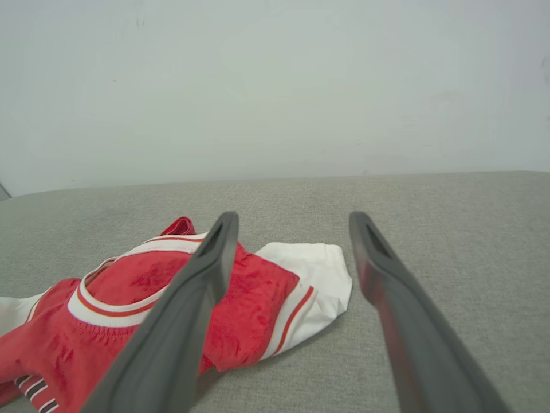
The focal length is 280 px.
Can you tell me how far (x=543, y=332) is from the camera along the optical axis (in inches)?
7.64

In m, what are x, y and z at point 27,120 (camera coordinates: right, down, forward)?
(-0.599, -0.207, 0.678)

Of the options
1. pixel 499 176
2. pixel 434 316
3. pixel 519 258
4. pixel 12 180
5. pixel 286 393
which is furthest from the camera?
pixel 12 180

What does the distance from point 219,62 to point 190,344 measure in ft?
1.815

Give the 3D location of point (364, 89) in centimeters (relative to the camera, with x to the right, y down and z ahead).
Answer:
(16.4, -21.7, 50.3)

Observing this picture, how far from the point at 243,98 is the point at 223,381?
488 millimetres

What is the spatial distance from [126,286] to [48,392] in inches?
3.38

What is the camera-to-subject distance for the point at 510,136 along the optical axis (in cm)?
50.0

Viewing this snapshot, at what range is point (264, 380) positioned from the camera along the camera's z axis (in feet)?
0.667

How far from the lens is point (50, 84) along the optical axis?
2.000ft

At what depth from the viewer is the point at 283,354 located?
0.707 ft

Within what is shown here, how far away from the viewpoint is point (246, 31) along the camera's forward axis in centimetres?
48.4

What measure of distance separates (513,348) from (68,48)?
81.2 centimetres

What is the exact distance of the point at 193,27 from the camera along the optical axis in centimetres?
49.5

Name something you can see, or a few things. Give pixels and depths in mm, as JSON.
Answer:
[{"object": "grey cushion", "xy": [498, 241], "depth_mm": 271}, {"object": "garment", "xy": [112, 344], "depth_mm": 196}]

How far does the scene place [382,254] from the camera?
0.086 metres

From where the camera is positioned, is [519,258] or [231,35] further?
[231,35]

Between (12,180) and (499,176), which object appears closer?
(499,176)
